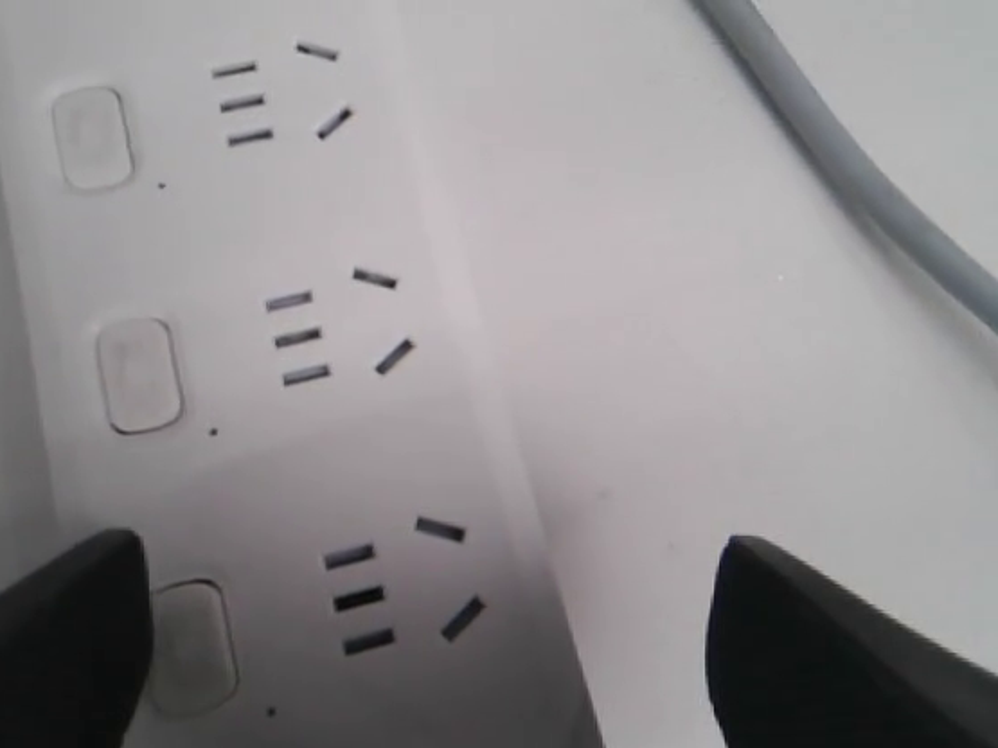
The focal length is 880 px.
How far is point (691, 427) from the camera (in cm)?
17.4
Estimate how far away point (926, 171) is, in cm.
19.1
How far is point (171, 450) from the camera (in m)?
0.14
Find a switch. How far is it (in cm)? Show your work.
Location: (191, 648)
Opposite edges: (192, 581), (192, 716)
Size in pixels = 716 - 581 = 135 px
True size ≈ 1.9 cm
Depth = focal length * true size / size in pixels = 880 * 1.9 / 135 = 12.4 cm
